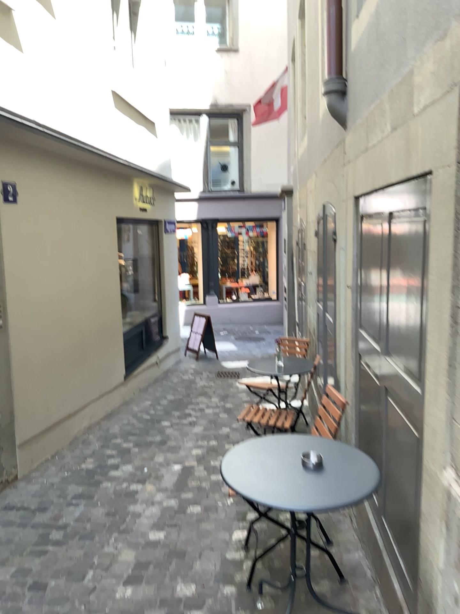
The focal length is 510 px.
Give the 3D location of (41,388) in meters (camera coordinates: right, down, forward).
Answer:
(-1.52, 0.66, 4.09)

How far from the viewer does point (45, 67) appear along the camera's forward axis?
13.9 ft

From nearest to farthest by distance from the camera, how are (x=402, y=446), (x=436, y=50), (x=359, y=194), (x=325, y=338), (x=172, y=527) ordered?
(x=436, y=50) → (x=402, y=446) → (x=359, y=194) → (x=172, y=527) → (x=325, y=338)

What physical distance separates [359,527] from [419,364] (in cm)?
152

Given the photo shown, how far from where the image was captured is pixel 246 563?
2617 millimetres

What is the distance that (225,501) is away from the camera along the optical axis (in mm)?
3369

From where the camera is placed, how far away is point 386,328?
2.20 m

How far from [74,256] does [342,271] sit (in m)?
2.73

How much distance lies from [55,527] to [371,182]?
104 inches

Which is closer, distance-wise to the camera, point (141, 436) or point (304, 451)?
point (304, 451)

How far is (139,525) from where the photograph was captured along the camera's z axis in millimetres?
3100

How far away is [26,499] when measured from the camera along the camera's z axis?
11.3 ft

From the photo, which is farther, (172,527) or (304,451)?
(172,527)

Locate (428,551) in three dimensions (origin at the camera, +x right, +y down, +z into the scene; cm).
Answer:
(59, 73, 153)

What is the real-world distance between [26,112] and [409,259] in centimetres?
315

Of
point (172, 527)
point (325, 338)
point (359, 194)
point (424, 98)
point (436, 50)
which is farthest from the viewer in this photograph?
point (325, 338)

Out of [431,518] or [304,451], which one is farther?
[304,451]

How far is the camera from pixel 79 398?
15.9ft

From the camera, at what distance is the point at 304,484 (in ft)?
5.86

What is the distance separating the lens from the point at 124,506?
3.36 m

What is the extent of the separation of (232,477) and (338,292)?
5.60 feet

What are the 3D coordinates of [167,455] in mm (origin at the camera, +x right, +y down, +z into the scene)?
(-530, 1259, 4301)

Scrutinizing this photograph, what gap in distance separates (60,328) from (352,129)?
296 centimetres
